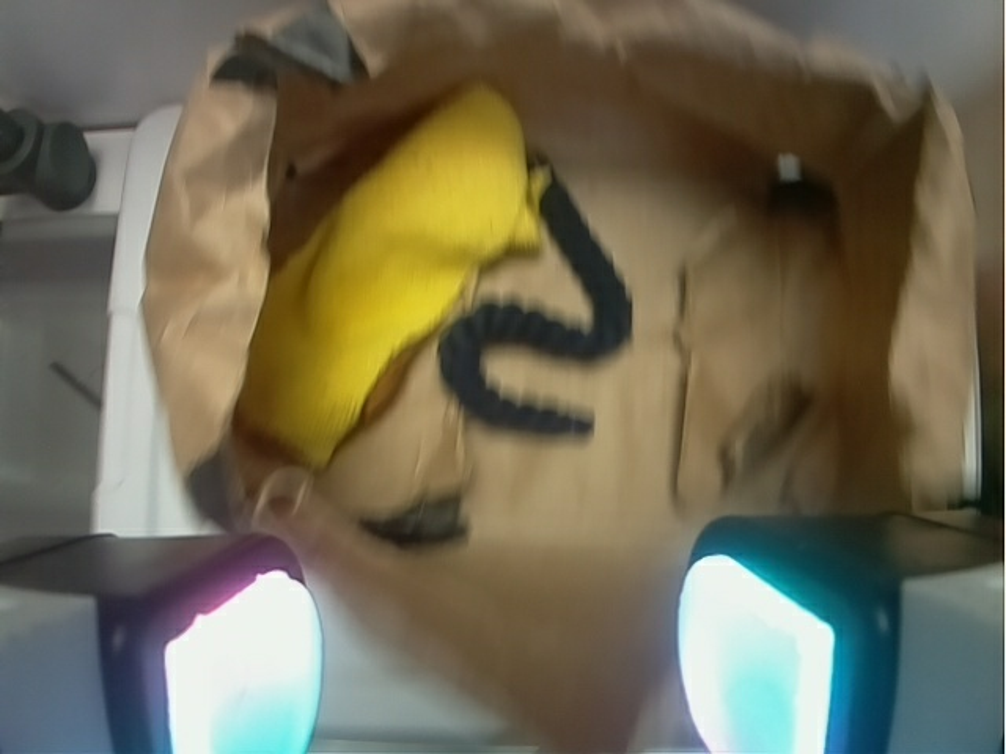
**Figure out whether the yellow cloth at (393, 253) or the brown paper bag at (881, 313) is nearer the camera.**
The brown paper bag is nearer the lens.

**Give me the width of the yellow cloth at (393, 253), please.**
About 6.9 centimeters, judging by the image.

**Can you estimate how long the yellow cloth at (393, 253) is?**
About 17.6 centimeters, I think.

